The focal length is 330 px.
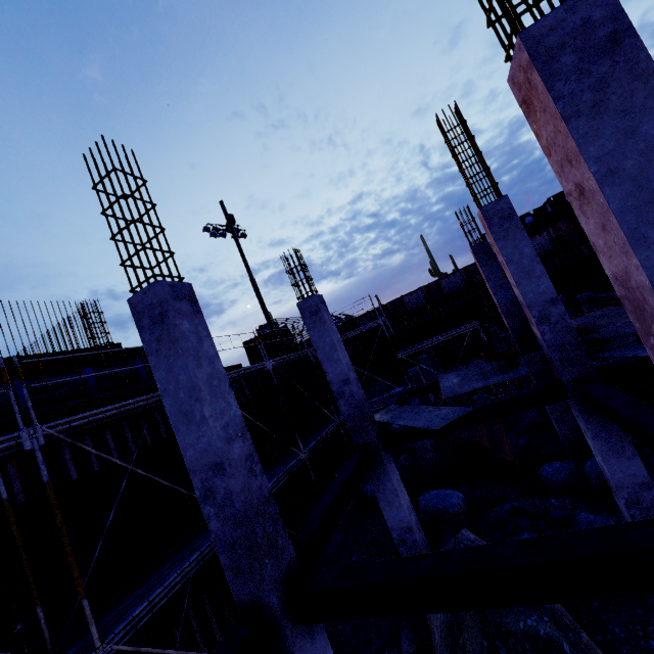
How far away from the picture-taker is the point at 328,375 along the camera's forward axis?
881 cm

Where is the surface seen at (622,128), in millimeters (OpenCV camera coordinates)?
(2182, -1466, 2412)

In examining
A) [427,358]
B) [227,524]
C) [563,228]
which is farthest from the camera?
[563,228]

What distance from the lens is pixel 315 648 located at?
402 centimetres

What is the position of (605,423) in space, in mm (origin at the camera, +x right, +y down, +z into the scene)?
(5652, 1960, 6637)

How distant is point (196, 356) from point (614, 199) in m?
4.47

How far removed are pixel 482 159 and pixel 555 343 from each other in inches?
171

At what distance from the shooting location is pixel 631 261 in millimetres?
2518

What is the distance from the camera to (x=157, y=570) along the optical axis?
778 centimetres

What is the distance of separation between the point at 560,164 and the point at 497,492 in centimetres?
1129

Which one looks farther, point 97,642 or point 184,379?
point 97,642

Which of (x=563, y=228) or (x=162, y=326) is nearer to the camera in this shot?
(x=162, y=326)

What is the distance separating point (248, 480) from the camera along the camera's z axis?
4.18m

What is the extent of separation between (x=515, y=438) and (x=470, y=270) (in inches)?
778

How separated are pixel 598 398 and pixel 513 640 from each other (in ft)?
12.5

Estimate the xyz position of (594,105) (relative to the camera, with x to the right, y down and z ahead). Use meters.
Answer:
(2.01, -1.67, 2.46)

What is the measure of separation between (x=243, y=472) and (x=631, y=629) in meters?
7.67

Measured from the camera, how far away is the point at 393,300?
3497 cm

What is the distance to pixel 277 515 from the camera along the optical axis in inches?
172

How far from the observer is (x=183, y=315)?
4.36 metres

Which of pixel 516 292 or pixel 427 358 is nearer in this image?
pixel 516 292

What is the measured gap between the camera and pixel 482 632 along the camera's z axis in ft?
14.3

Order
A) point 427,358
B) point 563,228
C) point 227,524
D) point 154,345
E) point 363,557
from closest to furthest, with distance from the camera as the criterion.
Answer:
1. point 227,524
2. point 154,345
3. point 363,557
4. point 427,358
5. point 563,228
